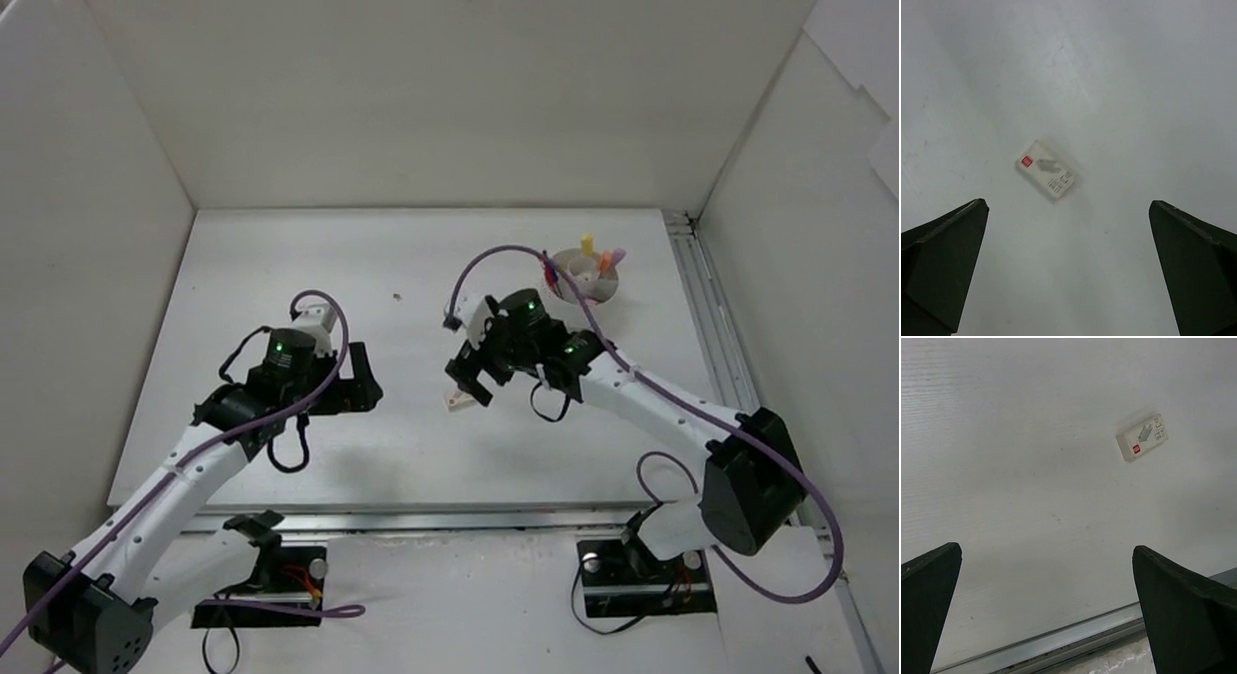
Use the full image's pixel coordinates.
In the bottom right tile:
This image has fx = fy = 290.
**Question:** Must the jaws be moved left so they line up with the metal rail @ (x=1066, y=640)?
**Answer:** No

**Question:** Report the distance the metal rail @ (x=1066, y=640) lies ahead of the fingertips along the gripper's heading. Give it in centimetres. Just the number.
**Answer:** 1.7

